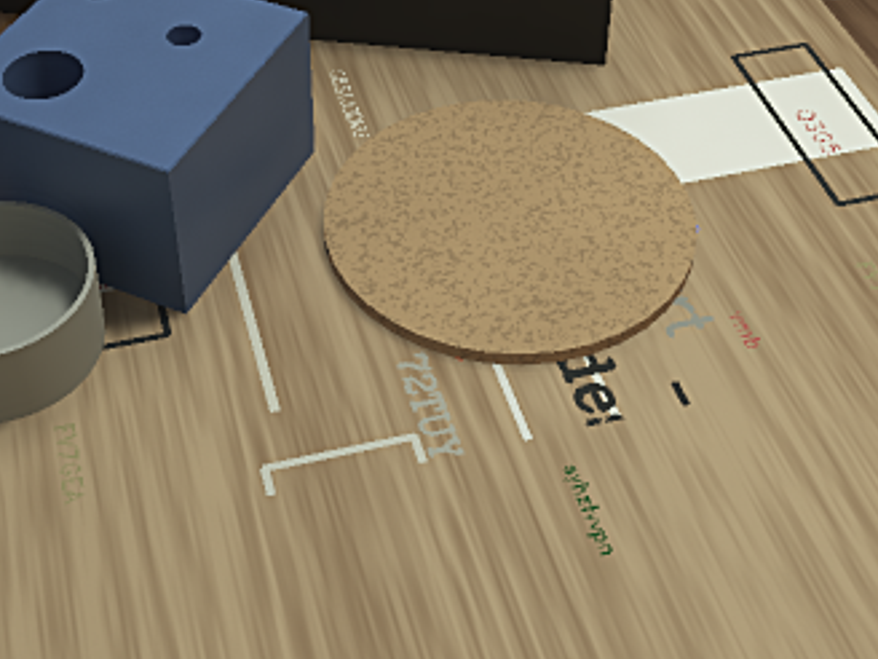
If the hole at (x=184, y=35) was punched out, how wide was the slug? about 1 centimetre
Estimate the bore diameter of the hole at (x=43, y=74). about 2 centimetres
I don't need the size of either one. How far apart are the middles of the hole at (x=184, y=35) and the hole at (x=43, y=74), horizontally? about 4 centimetres
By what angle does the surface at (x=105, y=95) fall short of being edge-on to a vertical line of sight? about 90 deg
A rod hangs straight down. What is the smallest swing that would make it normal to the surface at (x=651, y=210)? about 0 deg
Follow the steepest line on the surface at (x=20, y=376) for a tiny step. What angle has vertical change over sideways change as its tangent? about 89 deg
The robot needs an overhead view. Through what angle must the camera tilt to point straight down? about 43 deg
